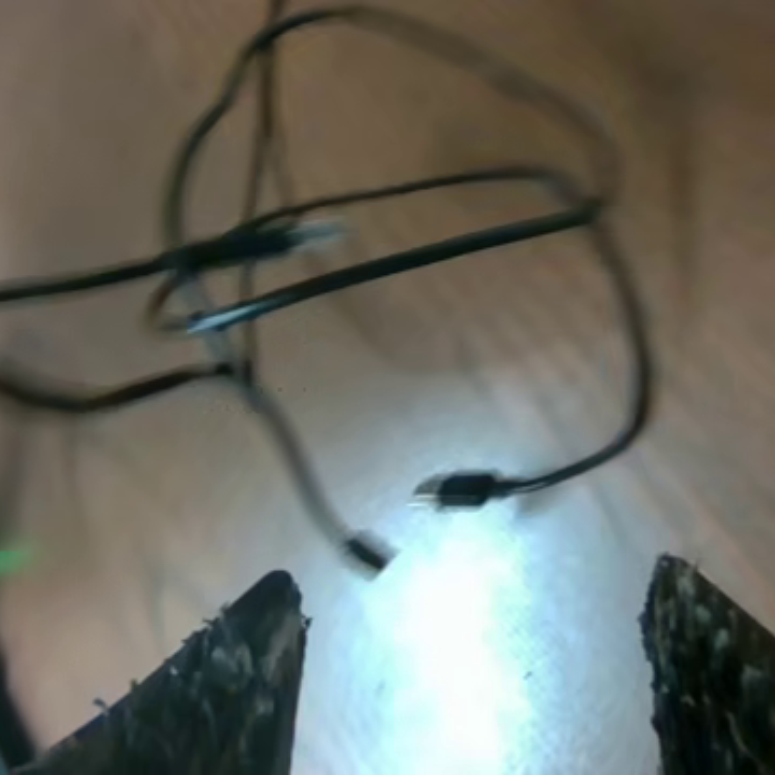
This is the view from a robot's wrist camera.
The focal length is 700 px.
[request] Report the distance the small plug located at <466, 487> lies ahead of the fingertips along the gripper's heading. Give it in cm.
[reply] Still 19 centimetres.
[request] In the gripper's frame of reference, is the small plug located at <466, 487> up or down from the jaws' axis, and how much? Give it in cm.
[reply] It's 10 centimetres down in the gripper's frame.
